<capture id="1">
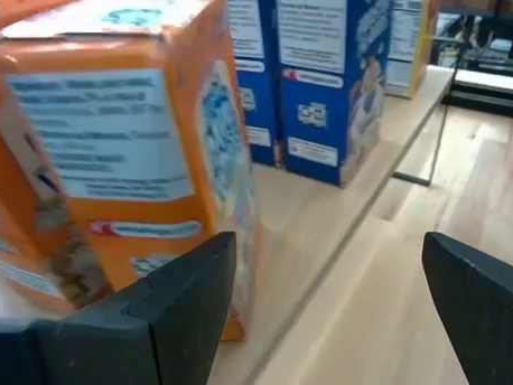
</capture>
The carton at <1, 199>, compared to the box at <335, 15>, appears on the left side in the image.
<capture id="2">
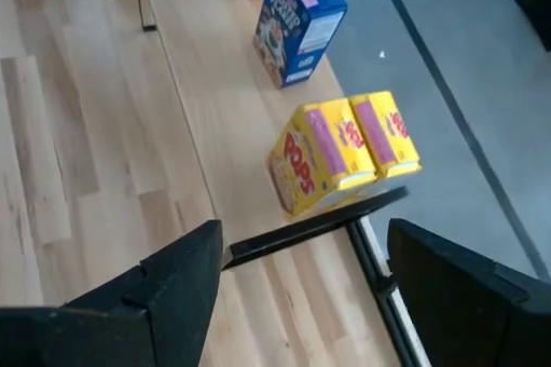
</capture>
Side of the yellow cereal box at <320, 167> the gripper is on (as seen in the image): left
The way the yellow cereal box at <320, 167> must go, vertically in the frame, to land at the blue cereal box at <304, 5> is up.
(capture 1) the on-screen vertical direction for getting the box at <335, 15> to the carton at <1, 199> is down
